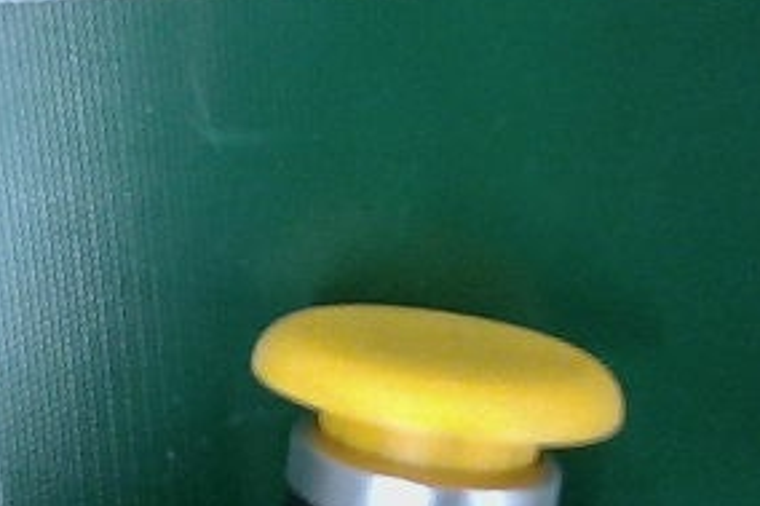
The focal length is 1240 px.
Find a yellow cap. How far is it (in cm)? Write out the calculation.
Location: (416, 389)
Edges: (256, 370), (622, 416)
Span in the image = sqrt((622 - 256)^2 + (416 - 370)^2) = 369 px
Actual span ≈ 4.1 cm
Distance from the camera = focal length * actual span / span in the image = 1240 * 4.1 / 369 = 13.8 cm
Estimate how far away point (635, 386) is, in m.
0.148
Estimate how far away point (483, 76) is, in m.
0.143
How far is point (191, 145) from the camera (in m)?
0.145
